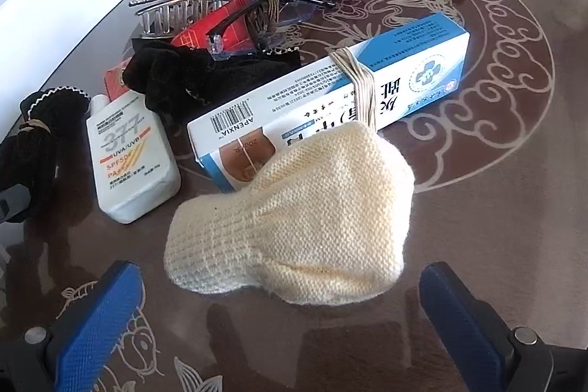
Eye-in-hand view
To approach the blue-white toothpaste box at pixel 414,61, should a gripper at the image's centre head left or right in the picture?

Right

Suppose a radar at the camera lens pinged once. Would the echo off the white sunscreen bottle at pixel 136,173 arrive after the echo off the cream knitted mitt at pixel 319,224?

Yes

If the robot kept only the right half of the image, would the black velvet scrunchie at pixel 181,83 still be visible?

No

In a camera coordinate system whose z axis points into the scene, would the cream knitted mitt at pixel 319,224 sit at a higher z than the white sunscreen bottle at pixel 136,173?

No

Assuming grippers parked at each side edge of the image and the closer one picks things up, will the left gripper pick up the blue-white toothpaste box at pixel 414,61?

No

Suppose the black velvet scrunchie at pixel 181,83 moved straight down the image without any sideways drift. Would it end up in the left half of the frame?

Yes

